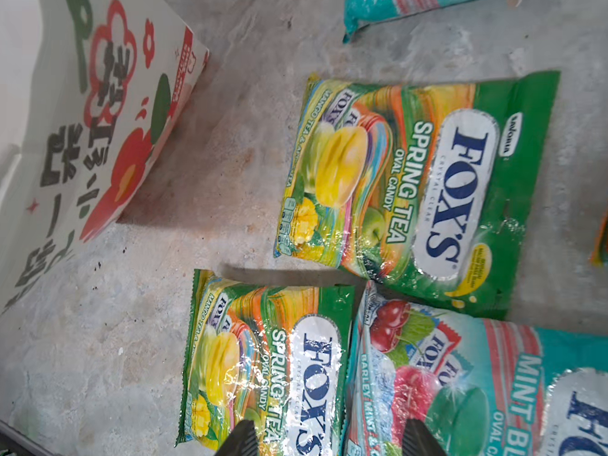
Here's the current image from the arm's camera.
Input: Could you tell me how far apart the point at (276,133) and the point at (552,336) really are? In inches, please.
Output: The distance is about 9.5 inches.
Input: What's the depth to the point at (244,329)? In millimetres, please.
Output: Roughly 221 millimetres.
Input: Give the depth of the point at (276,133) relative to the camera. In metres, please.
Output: 0.283 metres, roughly.
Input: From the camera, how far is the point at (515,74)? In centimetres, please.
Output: Close to 19.6 centimetres.
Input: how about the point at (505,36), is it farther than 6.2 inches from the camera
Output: yes
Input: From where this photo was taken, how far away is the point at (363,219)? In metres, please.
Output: About 0.197 metres from the camera.
